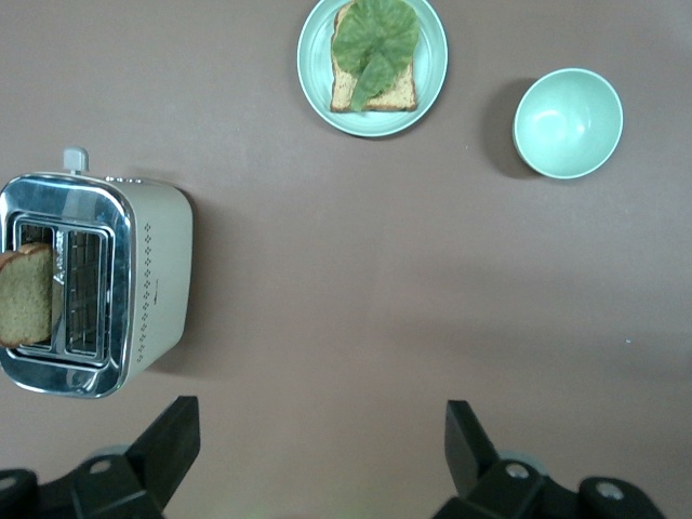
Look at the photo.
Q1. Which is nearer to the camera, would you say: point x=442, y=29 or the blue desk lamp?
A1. This photo doesn't show any blue desk lamp.

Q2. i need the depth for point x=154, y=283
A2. That's 0.500 m.

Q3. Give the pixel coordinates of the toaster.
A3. x=98, y=288

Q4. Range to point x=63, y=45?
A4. Looks like 0.583 m.

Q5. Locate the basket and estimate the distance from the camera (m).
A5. No basket in view, so I can't say.

